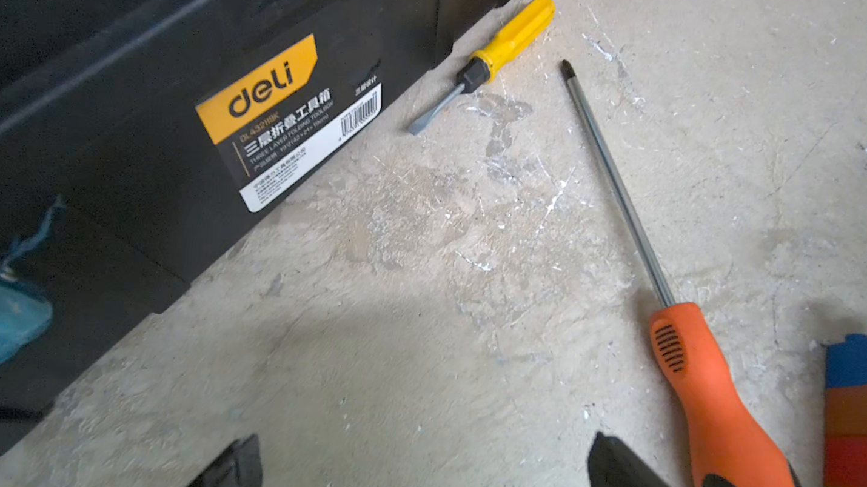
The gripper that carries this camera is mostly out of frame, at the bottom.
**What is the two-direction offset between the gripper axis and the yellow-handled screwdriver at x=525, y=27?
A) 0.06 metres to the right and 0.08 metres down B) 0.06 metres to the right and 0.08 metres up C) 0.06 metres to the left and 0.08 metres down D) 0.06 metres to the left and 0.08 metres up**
B) 0.06 metres to the right and 0.08 metres up

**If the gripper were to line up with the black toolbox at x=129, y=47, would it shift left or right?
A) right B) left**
B) left

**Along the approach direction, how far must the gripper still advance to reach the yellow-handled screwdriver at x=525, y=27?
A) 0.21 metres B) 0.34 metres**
A) 0.21 metres

